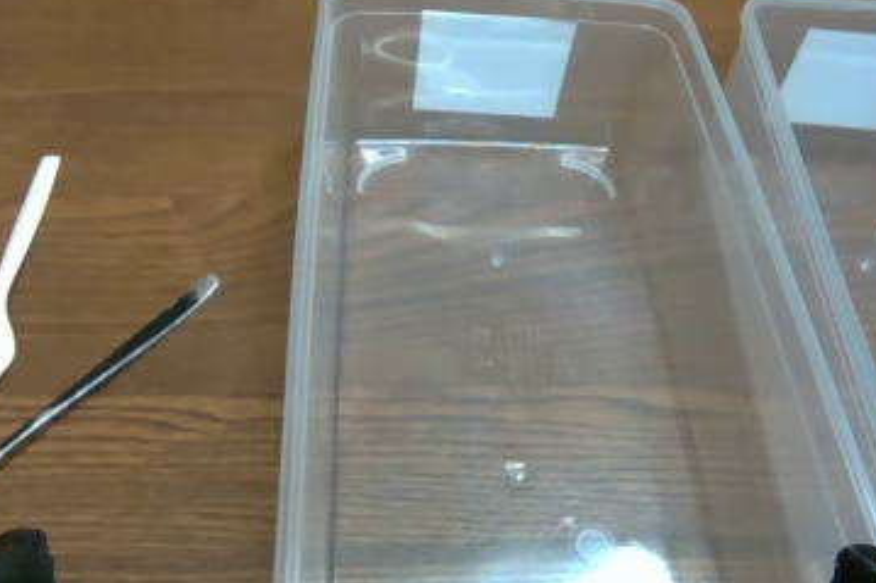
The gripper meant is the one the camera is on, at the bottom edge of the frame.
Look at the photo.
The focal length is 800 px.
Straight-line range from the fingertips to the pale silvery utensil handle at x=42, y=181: 40 cm.
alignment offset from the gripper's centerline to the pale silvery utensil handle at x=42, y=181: Left: 21 cm; down: 6 cm.
